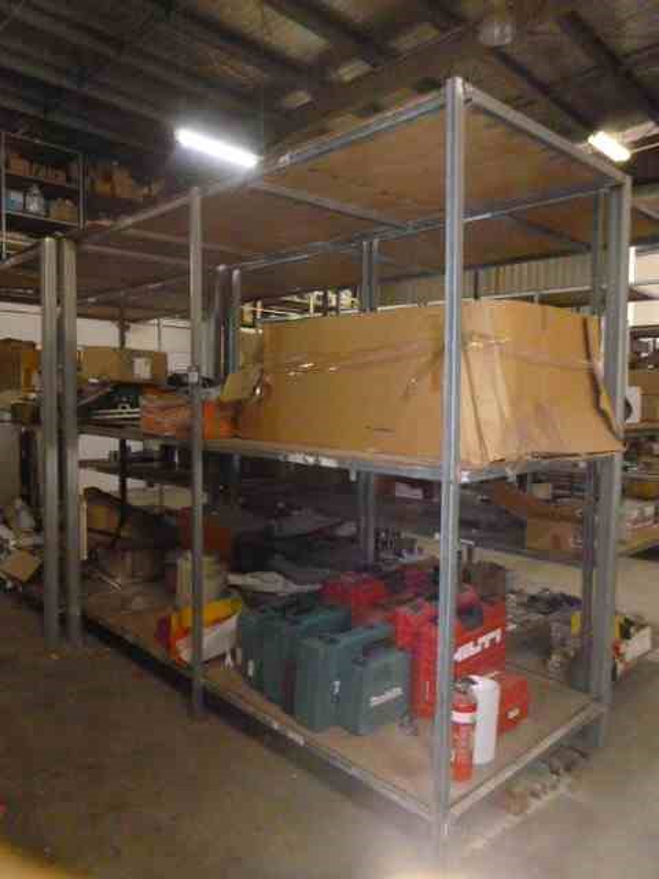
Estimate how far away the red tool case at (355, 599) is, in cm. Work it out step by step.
Opposite edges: (322, 596), (388, 596)
Real size: about 34.6 cm
Size in pixels = 388 - 322 = 66 px
Focal length: about 630 px
Distance from the camera = focal length * real size / size in pixels = 630 * 34.6 / 66 = 330.3 cm
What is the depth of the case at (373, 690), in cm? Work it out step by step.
Opposite edges: (373, 650), (373, 731)
Real size: about 32.9 cm
Size in pixels = 731 - 650 = 81 px
Distance from the camera = focal length * real size / size in pixels = 630 * 32.9 / 81 = 255.9 cm
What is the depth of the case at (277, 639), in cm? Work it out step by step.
Opposite edges: (305, 594), (270, 700)
Real size: about 52.3 cm
Size in pixels = sqrt((305 - 270)^2 + (700 - 594)^2) = 112 px
Distance from the camera = focal length * real size / size in pixels = 630 * 52.3 / 112 = 294.2 cm
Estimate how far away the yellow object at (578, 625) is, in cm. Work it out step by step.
Opposite edges: (569, 622), (624, 625)
Real size: about 28.9 cm
Size in pixels = sqrt((624 - 569)^2 + (625 - 622)^2) = 55 px
Distance from the camera = focal length * real size / size in pixels = 630 * 28.9 / 55 = 331.0 cm
